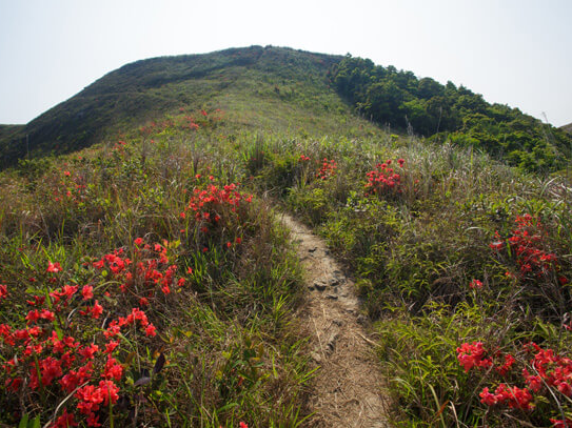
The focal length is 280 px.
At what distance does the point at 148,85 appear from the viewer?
28.8 meters

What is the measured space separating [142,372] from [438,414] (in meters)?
1.40

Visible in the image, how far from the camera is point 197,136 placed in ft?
23.1

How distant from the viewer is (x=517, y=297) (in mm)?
1902

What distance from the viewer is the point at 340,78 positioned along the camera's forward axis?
28828mm

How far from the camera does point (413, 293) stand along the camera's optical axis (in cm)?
222

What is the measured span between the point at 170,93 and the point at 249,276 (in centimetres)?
2748

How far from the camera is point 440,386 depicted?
150 cm

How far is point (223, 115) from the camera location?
49.0 feet

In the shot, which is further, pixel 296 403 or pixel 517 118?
pixel 517 118

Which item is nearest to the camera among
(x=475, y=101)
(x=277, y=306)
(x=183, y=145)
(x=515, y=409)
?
(x=515, y=409)

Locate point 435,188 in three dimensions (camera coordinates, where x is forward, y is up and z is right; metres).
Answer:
(3.47, 0.31, 1.81)

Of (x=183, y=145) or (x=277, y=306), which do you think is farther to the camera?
(x=183, y=145)

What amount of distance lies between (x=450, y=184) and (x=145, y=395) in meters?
3.51

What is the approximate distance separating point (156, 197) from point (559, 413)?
2.95 meters

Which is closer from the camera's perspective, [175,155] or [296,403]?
[296,403]

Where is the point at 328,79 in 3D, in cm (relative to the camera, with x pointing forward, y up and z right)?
(3087, 1467, 454)

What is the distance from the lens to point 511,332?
1.64m

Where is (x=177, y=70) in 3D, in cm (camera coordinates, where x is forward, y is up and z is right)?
(3189, 1629, -1238)

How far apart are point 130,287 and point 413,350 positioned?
1827mm

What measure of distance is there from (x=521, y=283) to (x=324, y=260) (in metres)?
1.51

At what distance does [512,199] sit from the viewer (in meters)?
2.74

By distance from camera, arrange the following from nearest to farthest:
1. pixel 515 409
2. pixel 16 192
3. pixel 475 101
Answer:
pixel 515 409, pixel 16 192, pixel 475 101
